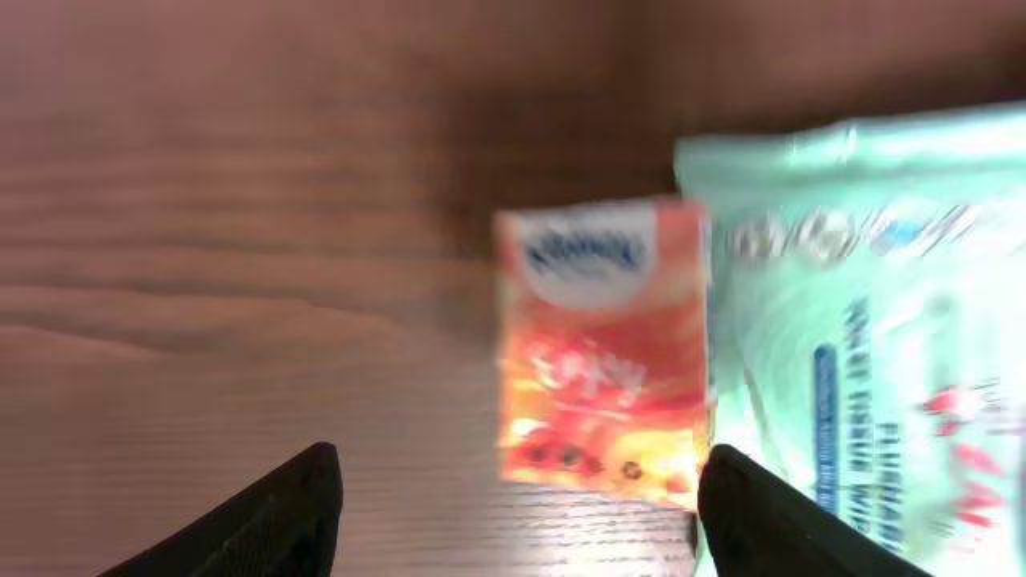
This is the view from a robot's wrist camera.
Operator: Whats the length of the small orange packet
(A) 335 mm (B) 34 mm (C) 73 mm (D) 156 mm
Robot: C
